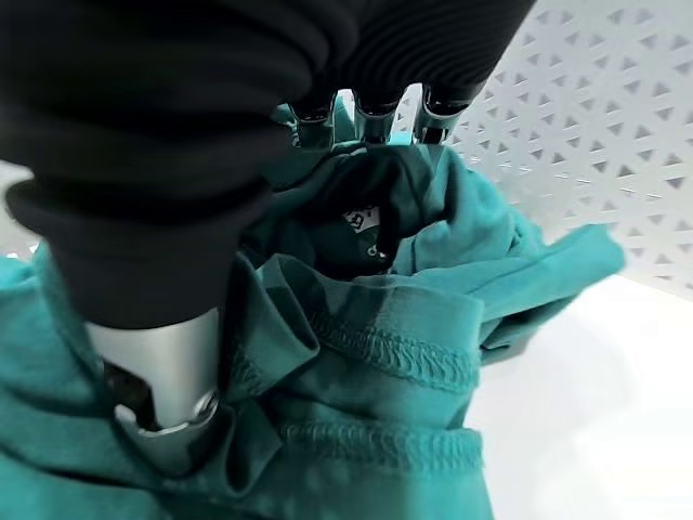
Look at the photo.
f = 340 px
The point at 57,464 lies at roughly 11.6 cm from the camera.
The point at 449,248 lies at roughly 14.1 cm from the camera.
The point at 443,477 sits 9.0 cm from the camera.
The point at 201,332 sits 7.6 cm from the camera.
From the point at 201,332 to the point at 403,391 it is 5.4 cm.
Of the point at 454,359 and the point at 609,223, the one farther from the camera is the point at 609,223.
